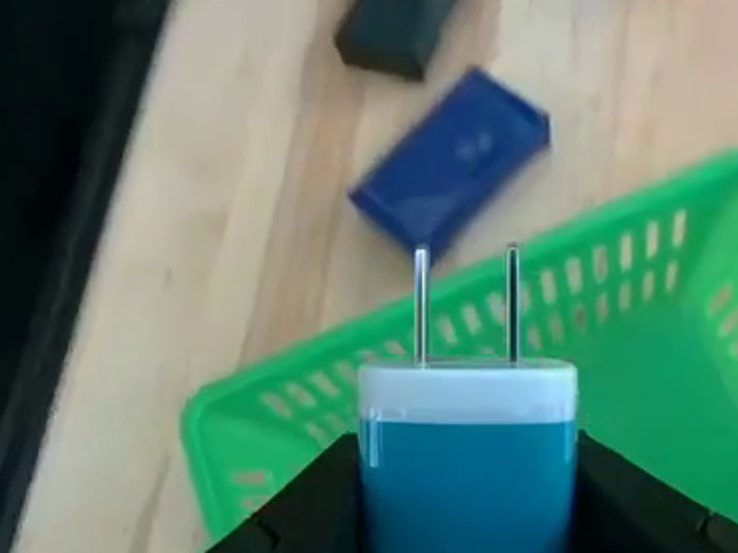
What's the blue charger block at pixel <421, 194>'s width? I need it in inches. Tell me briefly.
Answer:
roughly 1.4 inches
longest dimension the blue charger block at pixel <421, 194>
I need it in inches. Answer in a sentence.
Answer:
My estimate is 2.5 inches.
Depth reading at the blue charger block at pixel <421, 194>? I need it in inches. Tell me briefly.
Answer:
8.6 inches.
